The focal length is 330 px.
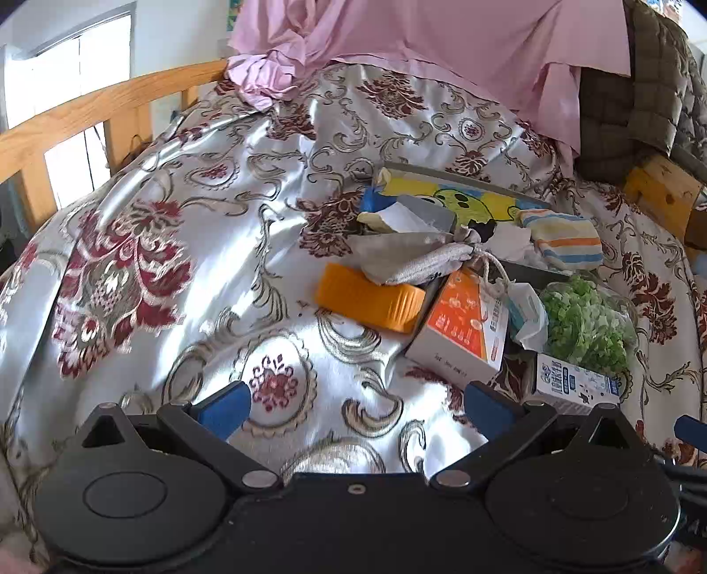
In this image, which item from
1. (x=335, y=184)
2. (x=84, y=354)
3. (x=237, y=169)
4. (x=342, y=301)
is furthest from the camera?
(x=335, y=184)

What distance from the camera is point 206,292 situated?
0.246 m

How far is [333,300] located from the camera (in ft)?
0.970

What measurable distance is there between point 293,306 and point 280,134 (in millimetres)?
375

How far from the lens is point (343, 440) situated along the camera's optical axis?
0.657ft

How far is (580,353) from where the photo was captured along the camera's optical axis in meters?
0.285

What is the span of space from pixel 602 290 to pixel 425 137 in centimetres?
45.4

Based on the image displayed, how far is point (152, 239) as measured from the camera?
0.242 meters

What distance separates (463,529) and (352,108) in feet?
2.337

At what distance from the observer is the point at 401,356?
11.54 inches

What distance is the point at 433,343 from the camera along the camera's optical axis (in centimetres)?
27.0

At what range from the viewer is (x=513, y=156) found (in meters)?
0.614

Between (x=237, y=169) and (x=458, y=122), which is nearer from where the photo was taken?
(x=237, y=169)

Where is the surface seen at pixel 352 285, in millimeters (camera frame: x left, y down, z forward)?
(5, -18, 290)

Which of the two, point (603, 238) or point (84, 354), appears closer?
point (84, 354)

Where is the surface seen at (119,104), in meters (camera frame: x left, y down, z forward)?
(0.375, -0.316, 0.342)

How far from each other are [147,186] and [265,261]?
0.534ft

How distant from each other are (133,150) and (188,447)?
580mm

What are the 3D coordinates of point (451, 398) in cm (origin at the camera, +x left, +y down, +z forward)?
(-7.8, 7.8, 26.3)

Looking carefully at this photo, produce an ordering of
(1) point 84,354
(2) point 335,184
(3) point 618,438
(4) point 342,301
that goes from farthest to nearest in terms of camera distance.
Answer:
(2) point 335,184 > (4) point 342,301 > (1) point 84,354 > (3) point 618,438

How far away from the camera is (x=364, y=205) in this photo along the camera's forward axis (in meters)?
0.407

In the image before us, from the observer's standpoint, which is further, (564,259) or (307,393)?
(564,259)

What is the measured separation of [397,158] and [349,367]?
0.458 meters
